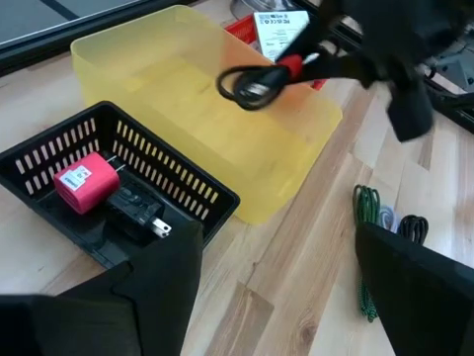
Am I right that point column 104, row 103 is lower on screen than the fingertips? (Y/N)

N.

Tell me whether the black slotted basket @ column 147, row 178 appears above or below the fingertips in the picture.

Above.

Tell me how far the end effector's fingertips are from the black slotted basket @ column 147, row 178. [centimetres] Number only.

23.2

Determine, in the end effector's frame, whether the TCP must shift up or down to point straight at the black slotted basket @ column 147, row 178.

down

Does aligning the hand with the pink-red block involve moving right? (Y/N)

N.

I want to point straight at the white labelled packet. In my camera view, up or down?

up

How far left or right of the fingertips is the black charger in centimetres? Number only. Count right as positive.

-10.2

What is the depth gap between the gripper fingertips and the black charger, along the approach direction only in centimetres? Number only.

14.0

